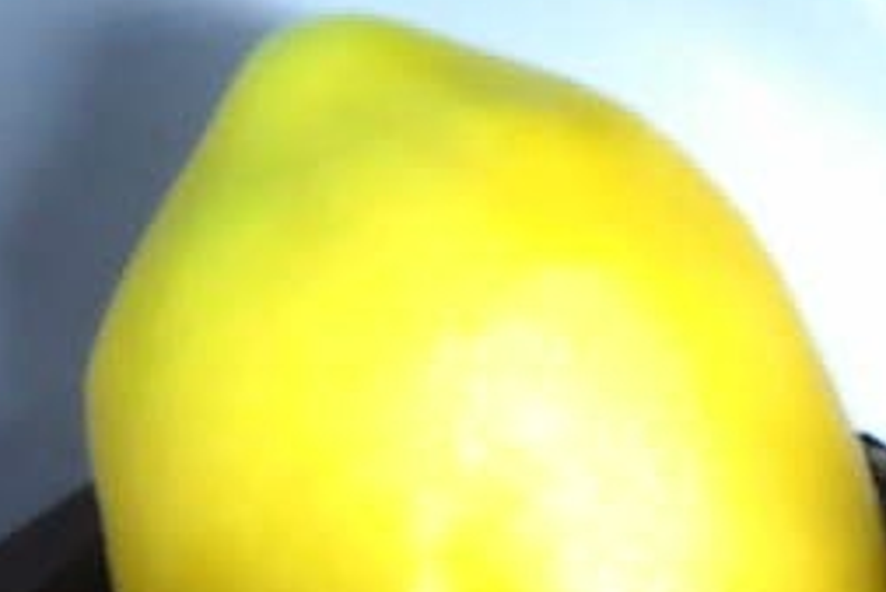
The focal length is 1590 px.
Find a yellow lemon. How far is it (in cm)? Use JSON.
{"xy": [506, 590], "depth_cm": 9.2}
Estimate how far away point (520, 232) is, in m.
0.099
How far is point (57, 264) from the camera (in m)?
0.172
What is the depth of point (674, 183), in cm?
10.9
